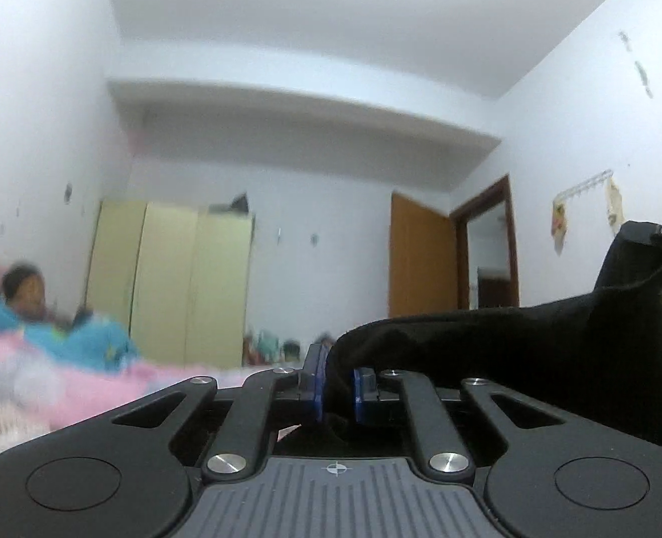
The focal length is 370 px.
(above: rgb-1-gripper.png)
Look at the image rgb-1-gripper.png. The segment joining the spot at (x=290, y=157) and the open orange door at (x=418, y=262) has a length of 1.29 meters.
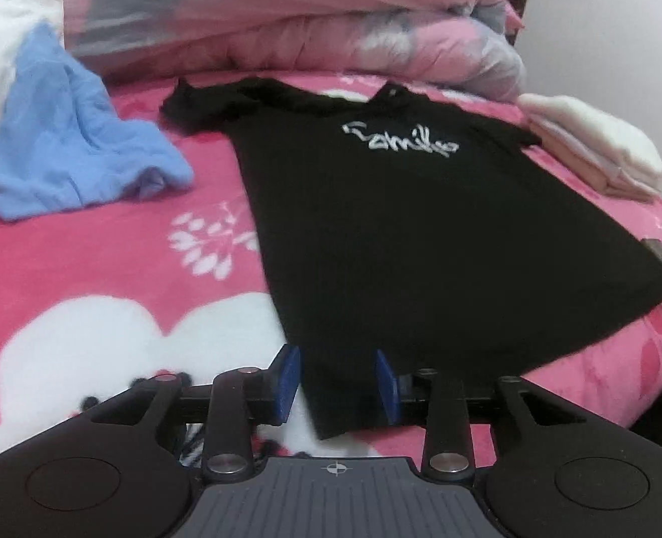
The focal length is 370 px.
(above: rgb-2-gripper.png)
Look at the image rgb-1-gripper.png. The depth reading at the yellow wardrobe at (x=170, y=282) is 2.15 meters.
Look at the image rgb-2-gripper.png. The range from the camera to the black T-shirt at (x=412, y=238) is 0.29 meters.
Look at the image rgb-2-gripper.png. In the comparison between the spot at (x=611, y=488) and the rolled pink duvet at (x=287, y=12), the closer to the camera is the spot at (x=611, y=488).
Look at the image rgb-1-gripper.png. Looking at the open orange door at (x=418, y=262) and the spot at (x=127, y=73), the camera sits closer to the spot at (x=127, y=73).
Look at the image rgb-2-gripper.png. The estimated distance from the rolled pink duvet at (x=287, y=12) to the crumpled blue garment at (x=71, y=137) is 0.45 meters.
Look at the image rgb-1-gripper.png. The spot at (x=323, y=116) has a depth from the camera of 2.39 meters.
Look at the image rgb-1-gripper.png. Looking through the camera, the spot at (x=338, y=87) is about 2.16 meters away.
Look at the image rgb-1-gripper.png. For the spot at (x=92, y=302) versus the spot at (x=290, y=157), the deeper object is the spot at (x=290, y=157).
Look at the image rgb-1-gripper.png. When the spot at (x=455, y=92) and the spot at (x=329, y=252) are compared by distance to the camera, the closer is the spot at (x=455, y=92).
